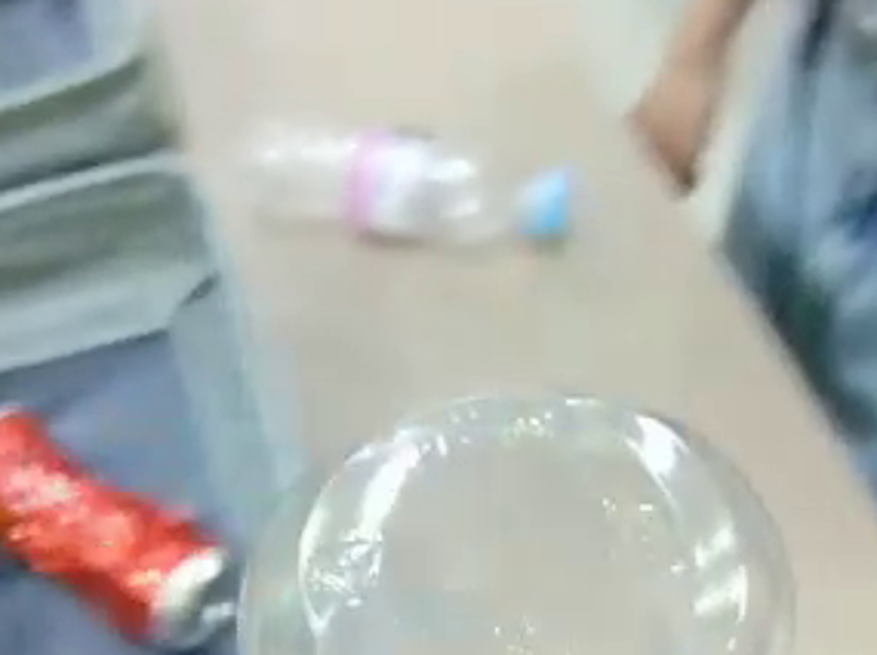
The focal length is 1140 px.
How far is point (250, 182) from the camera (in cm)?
62.2
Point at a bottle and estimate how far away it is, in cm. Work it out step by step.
Location: (386, 182)
Opposite edges: (261, 178), (571, 195)
Span in the image = √((571 - 261)² + (195 - 178)²) = 310 px
True span ≈ 16.2 cm
Depth = focal length × true span / span in the image = 1140 × 16.2 / 310 = 59.6 cm
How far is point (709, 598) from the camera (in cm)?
10.6
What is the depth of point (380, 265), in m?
0.59
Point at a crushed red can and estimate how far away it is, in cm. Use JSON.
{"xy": [130, 558], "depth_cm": 43.2}
